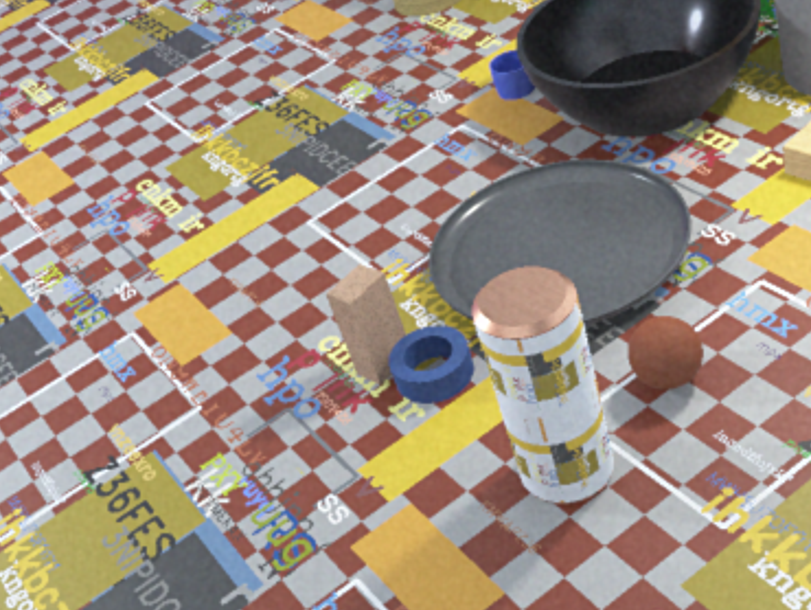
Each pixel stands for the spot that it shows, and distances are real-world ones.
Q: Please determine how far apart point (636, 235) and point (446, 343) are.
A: 16 cm
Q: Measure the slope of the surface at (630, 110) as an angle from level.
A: 65°
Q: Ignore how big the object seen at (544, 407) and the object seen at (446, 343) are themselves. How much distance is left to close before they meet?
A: 7 cm
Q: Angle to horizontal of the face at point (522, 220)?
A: 0°
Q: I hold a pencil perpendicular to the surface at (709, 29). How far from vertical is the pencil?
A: 56°
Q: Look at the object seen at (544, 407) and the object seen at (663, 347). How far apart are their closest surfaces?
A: 4 cm
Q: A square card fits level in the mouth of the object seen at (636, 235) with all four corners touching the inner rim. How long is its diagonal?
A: 17 cm
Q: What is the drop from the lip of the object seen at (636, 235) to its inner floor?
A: 1 cm
